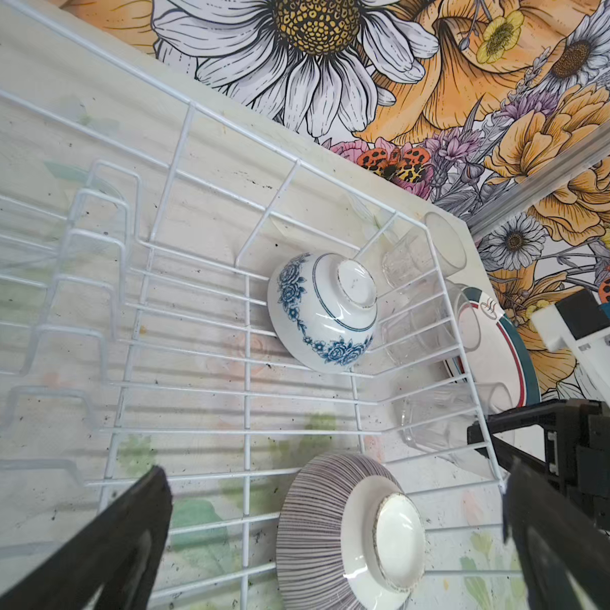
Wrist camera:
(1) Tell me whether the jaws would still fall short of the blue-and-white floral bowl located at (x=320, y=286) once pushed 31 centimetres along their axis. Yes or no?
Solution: no
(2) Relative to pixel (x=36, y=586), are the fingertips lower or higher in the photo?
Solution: higher
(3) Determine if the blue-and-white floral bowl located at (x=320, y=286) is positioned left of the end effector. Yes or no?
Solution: yes
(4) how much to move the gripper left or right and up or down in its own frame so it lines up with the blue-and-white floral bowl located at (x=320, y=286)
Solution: 1.4 centimetres left / 3.6 centimetres down
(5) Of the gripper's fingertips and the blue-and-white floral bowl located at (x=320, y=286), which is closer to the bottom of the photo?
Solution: the gripper's fingertips
